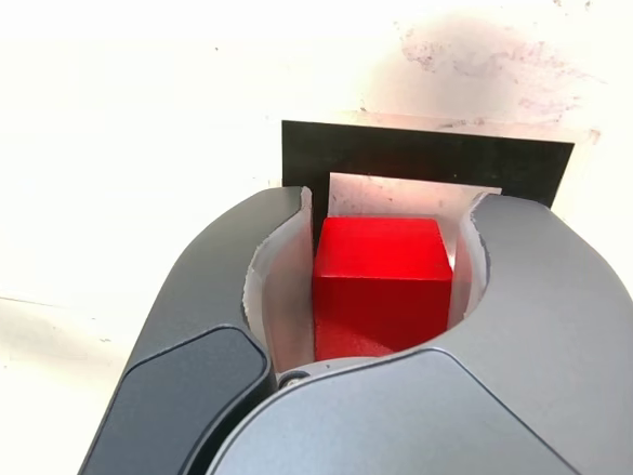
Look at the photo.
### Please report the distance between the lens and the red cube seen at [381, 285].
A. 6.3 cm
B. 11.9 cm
B

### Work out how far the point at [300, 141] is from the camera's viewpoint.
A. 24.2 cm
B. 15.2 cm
B

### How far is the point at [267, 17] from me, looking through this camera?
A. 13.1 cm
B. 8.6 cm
A

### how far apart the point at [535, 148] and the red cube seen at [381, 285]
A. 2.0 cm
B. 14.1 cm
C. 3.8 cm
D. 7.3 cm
D

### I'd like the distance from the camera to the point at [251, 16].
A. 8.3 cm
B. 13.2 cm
B

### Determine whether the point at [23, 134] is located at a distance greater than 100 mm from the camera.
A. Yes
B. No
A

